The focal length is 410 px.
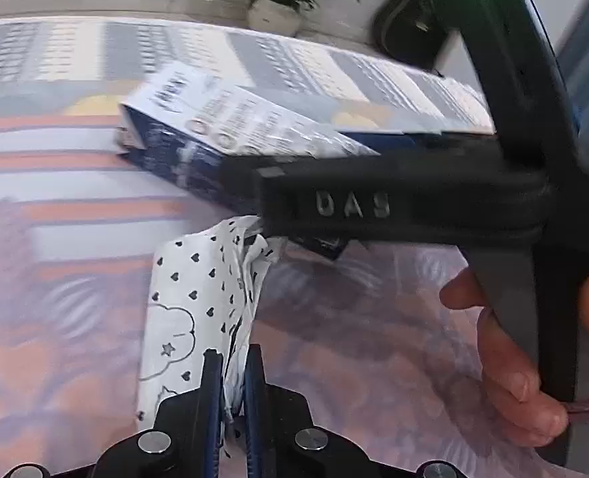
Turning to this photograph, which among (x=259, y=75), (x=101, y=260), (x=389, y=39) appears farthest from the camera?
(x=389, y=39)

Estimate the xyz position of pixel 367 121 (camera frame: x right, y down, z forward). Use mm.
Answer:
(60, -93, 318)

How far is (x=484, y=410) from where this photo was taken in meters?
0.175

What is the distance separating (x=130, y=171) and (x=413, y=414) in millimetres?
172

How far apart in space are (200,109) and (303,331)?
0.111 metres

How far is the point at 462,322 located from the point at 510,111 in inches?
5.76

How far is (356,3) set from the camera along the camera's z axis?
5.542 feet

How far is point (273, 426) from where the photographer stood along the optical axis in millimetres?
82

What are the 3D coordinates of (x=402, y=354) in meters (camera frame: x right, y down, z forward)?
(0.051, 0.052, 0.181)

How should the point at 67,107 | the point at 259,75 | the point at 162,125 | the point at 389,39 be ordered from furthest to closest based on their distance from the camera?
the point at 389,39, the point at 259,75, the point at 67,107, the point at 162,125

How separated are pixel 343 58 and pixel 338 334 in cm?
35.0

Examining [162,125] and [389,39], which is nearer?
[162,125]

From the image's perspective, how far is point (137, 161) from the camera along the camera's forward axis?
0.191 metres

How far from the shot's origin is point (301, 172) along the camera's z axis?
0.375ft

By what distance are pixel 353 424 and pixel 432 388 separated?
4.9cm

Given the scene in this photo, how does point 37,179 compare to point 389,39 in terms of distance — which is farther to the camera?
point 389,39

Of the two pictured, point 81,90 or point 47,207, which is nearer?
point 47,207

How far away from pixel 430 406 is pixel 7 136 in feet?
0.802

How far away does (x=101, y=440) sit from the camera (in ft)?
0.352

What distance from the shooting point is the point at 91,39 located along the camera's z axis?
0.274 metres

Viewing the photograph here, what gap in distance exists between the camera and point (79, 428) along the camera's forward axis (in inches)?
4.20

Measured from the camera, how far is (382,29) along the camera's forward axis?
1.763 m

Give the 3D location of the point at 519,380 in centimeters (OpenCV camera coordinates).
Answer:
(8.2, 4.8, 12.4)
